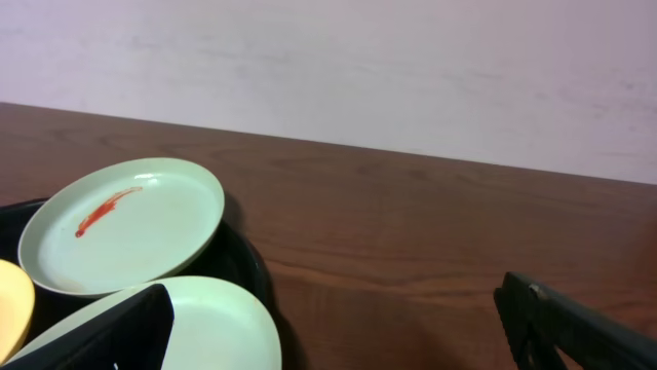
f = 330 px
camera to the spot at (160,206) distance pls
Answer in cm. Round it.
37
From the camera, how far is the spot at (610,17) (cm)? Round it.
47
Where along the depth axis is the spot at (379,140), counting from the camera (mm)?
602
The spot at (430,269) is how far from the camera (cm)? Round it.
35
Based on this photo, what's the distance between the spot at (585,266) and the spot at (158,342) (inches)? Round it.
18
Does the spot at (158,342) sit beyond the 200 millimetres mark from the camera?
no
